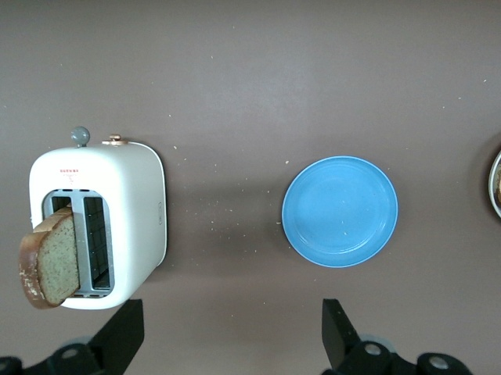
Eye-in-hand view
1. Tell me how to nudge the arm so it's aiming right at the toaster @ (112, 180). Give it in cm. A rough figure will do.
Just 17 cm left and 6 cm up.
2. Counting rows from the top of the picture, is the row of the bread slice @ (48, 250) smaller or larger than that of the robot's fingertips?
The row number is smaller for the bread slice @ (48, 250).
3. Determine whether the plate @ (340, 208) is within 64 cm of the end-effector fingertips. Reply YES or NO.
YES
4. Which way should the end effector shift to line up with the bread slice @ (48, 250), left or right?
Confirmed: left.
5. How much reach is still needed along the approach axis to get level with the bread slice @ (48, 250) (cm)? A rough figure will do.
The bread slice @ (48, 250) is 18 cm ahead.
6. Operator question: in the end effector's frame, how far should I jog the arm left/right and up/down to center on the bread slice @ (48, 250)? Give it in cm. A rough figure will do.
You'd move 23 cm left and 2 cm down.
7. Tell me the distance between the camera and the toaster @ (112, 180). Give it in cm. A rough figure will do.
Estimated at 38 cm.
